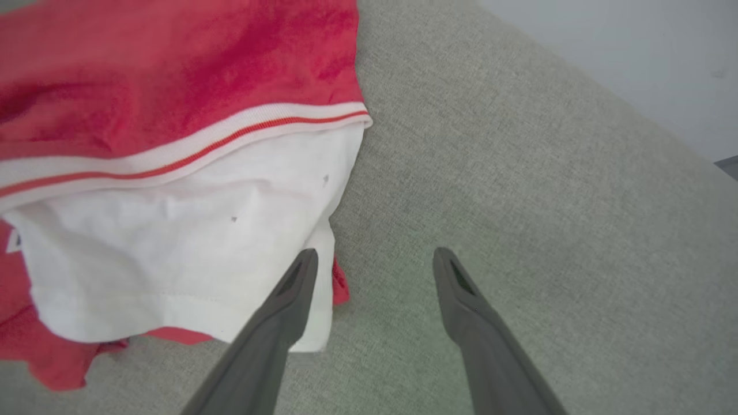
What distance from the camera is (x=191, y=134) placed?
164 mm

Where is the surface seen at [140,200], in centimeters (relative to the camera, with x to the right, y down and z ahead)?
(-12.2, -1.6, 15.0)

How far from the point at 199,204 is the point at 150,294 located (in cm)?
5.4

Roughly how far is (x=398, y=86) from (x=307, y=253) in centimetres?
13.5

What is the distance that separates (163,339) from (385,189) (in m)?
0.153

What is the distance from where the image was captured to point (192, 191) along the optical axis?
15.5cm

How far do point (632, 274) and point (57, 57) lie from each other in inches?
13.84

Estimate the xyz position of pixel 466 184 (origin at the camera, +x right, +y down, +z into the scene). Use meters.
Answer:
(0.057, -0.027, 0.169)

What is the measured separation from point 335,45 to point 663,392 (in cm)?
27.8

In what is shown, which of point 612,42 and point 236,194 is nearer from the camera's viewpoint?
point 236,194

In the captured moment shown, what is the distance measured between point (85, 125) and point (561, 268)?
0.283 meters

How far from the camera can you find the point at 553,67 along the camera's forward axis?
0.622ft

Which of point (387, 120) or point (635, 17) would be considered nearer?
point (387, 120)

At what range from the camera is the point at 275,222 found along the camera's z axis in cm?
15.2

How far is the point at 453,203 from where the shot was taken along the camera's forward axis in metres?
0.166

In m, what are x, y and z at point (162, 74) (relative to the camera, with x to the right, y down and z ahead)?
(-0.121, -0.090, 0.163)

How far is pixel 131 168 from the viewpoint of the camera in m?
0.155

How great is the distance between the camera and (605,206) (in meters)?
0.166

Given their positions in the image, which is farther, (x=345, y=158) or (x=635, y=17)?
(x=635, y=17)

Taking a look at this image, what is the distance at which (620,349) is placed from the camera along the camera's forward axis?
5.93 inches

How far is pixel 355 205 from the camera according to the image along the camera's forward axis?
0.167 meters
